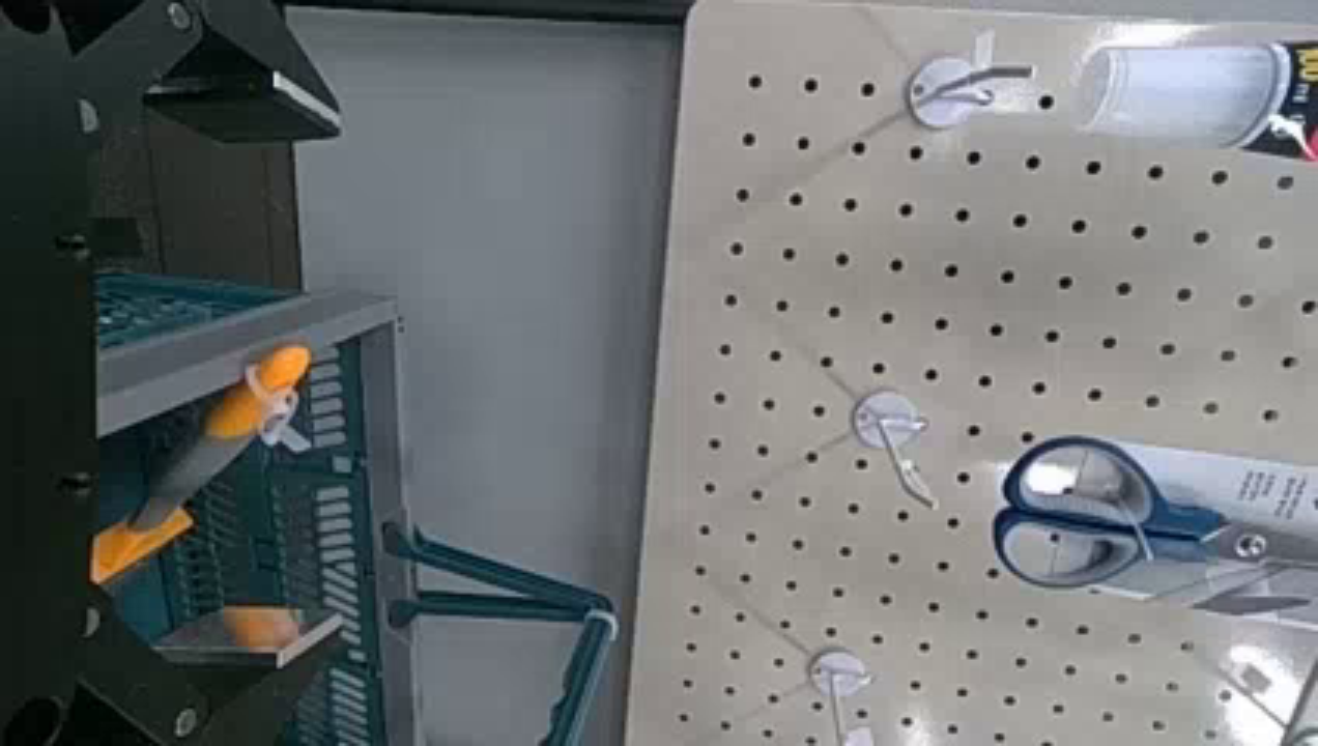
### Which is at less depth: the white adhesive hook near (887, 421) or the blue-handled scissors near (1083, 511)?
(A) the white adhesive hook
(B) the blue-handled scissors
(B)

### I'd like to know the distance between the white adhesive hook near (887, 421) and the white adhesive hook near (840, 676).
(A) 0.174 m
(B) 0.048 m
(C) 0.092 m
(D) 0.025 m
(A)

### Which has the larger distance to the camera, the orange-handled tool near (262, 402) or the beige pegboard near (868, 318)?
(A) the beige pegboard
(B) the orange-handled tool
(A)

